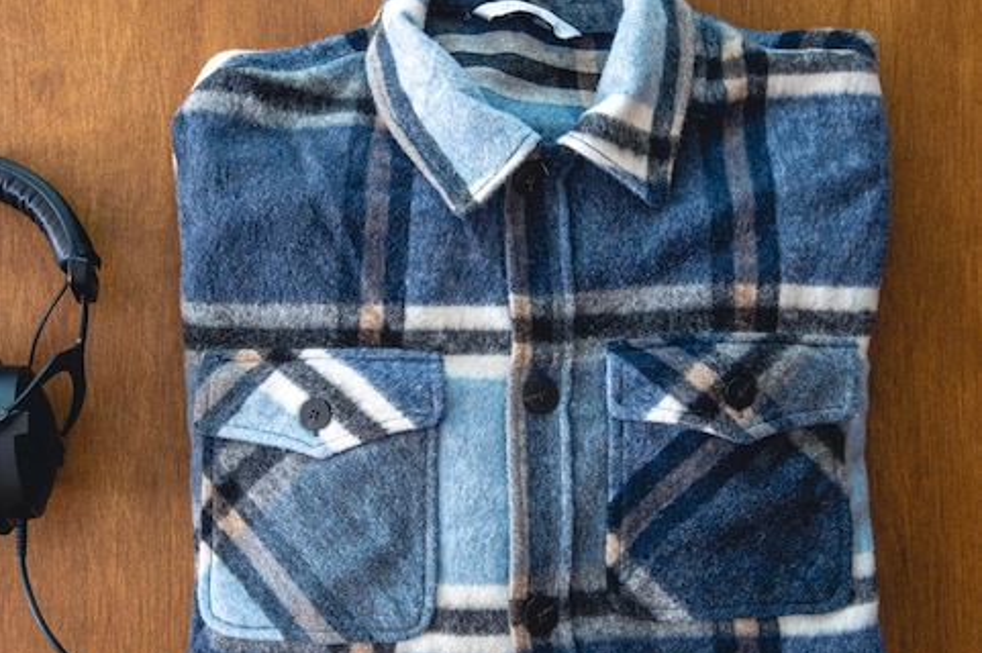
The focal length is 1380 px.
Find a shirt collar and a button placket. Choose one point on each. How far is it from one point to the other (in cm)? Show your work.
Shirt collar: at (497, 133), depth ≈ 70.1 cm
Button placket: at (542, 403), depth ≈ 71.1 cm
Offset across the image ≈ 13.9 cm
Depth offset = 71.1 − 70.1 = 1.0 cm
Straight-line distance = √(offset across the image² + depth offset²) = √(13.9² + 1.0²) = 13.9 cm
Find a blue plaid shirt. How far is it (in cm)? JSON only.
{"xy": [535, 347], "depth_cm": 71.4}
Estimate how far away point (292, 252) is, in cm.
71.8
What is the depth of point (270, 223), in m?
0.72
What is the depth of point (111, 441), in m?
0.79
